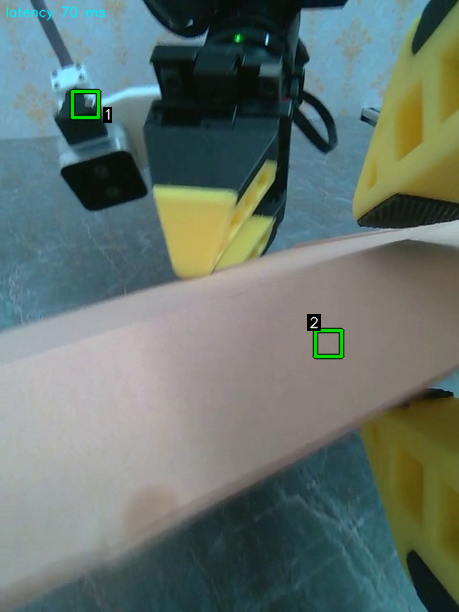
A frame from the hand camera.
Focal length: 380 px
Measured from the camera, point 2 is 6.8 cm away.
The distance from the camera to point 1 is 19.6 cm.
